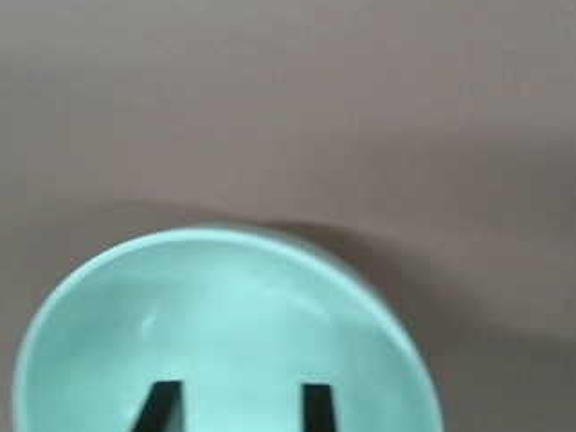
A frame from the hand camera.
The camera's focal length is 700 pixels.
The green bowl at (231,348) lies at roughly 260 mm from the camera.
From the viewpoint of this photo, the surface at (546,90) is 221 mm away.
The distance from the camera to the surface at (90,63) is 246 mm.
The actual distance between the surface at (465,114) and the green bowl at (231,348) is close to 118 mm.
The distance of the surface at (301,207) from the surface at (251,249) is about 24 mm.
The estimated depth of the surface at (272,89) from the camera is 237 mm.
